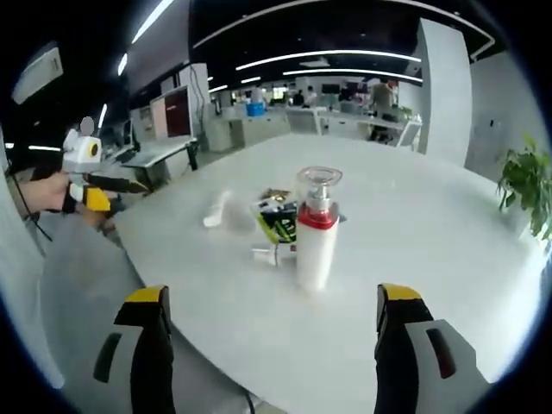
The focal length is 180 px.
How far back from the lens is the pump bottle at 316,226? Report lengths in inches. Answer in JSON. -> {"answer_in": 6.7}
depth from camera for the spot at 254,312
Report lengths in inches. Answer in JSON. -> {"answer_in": 8.5}
Find the depth of the spot at 157,242. Report lengths in inches. Answer in JSON. -> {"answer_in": 13.9}
